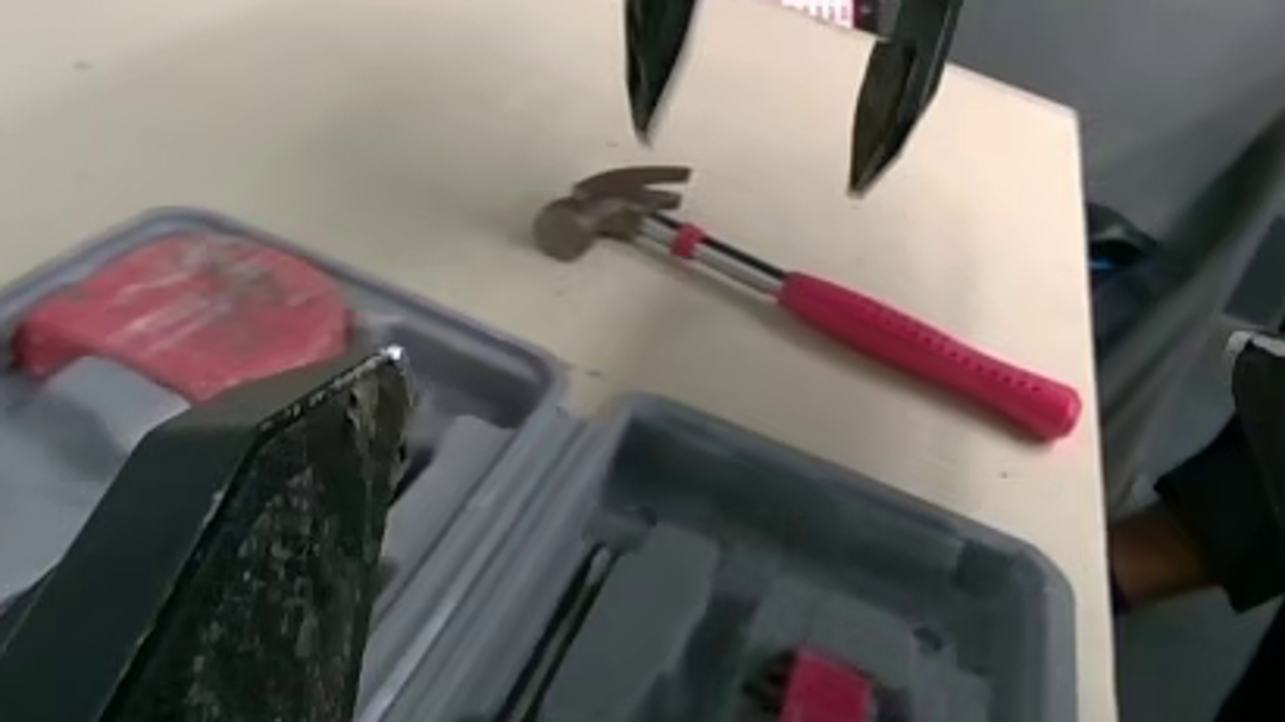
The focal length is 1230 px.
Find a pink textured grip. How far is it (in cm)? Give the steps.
Position in the image: (1036, 404)
Opposite edges: (786, 285), (1074, 423)
Apparent size = √((1074 − 786)² + (423 − 285)²) = 319 px
True size ≈ 9.7 cm
Depth = focal length × true size ÷ apparent size = 1230 × 9.7 ÷ 319 = 37.4 cm
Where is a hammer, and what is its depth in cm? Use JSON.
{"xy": [626, 201], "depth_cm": 40.7}
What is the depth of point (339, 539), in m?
0.086
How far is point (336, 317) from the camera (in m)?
0.284
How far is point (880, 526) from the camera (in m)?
0.282
